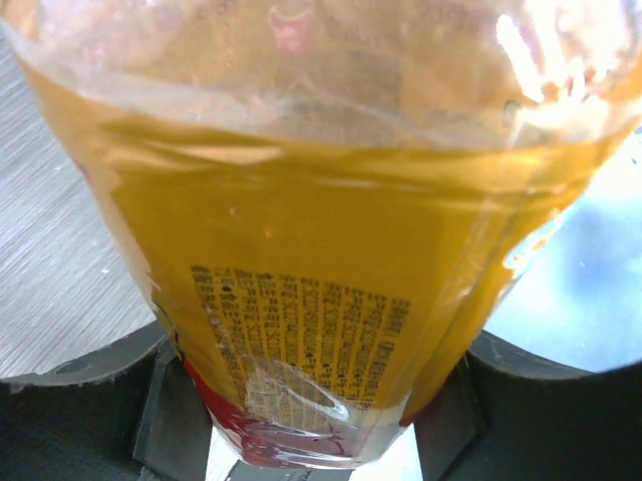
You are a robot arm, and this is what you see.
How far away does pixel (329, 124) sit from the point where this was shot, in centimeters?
4.8 cm
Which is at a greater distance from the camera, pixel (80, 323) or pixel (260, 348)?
pixel (80, 323)
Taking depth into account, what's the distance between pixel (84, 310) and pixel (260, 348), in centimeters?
27.1 cm
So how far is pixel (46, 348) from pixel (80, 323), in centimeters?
2.6 cm
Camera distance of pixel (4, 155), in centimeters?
27.9 cm
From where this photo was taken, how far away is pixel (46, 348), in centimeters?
27.2 cm
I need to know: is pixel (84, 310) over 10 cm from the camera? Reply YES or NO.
YES
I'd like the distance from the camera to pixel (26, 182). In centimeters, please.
28.3 cm
